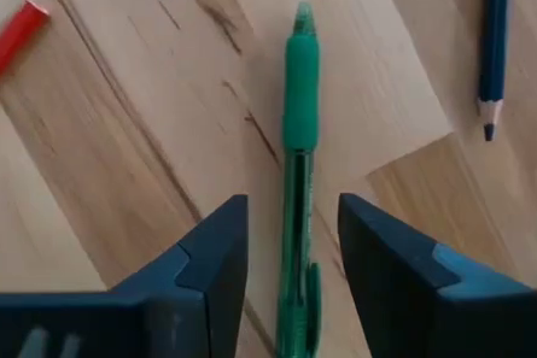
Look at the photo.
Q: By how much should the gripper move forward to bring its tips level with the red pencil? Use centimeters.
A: 3.8 cm
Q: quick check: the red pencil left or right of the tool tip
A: Left
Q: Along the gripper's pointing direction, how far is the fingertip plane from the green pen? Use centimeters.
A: 1.1 cm
